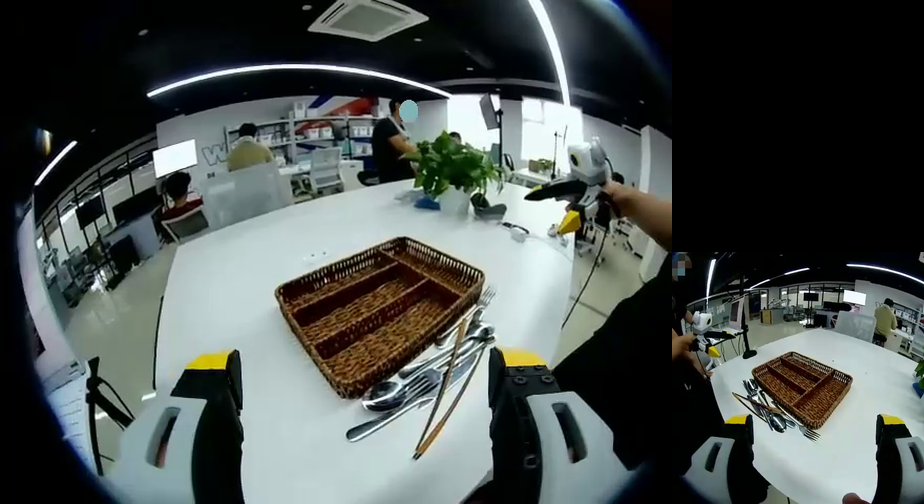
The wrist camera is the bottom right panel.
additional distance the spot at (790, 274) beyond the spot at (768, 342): 50 cm
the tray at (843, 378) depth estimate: 44 cm
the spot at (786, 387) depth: 44 cm
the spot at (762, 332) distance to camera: 396 cm
